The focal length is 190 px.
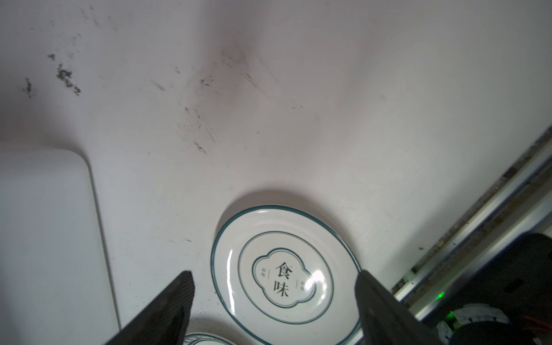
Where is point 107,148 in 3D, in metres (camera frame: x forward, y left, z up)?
(0.277, 0.240, 0.028)

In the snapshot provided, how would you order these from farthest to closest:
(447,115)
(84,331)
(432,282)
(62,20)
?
(84,331)
(62,20)
(432,282)
(447,115)

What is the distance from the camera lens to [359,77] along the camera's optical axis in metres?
0.170

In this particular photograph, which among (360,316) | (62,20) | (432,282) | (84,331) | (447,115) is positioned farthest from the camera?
(84,331)

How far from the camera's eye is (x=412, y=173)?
17.4 centimetres

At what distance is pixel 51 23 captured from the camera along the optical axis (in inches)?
10.11

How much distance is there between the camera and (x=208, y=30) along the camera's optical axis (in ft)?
0.654

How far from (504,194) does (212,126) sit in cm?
27.5

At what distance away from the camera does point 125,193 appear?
0.288 metres

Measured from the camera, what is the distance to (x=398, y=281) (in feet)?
0.654

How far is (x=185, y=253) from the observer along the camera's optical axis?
279mm

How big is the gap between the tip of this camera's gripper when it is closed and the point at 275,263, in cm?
15.2

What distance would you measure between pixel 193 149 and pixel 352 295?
23.8 cm

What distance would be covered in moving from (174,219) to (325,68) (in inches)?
10.11

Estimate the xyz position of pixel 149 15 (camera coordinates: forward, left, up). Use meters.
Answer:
(0.214, 0.139, 0.160)

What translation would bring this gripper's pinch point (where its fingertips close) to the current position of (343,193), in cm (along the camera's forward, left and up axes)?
(10.1, -7.0, 2.8)

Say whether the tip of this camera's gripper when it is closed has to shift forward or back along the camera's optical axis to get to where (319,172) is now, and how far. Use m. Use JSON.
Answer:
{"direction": "forward", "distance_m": 0.103}

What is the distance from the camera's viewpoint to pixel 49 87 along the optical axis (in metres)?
0.283

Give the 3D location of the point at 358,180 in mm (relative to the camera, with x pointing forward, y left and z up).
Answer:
(189, -81, -10)

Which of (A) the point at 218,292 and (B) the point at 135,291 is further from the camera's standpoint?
(B) the point at 135,291

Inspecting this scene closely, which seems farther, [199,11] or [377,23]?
[199,11]

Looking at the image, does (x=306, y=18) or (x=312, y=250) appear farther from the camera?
(x=312, y=250)

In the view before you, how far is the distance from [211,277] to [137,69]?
0.271 metres

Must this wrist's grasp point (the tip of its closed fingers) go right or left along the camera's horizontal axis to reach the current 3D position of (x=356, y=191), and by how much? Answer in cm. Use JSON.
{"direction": "right", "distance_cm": 8.1}

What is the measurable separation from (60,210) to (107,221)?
61 millimetres

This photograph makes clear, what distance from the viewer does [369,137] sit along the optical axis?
17.8 centimetres

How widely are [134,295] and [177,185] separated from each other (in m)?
0.232
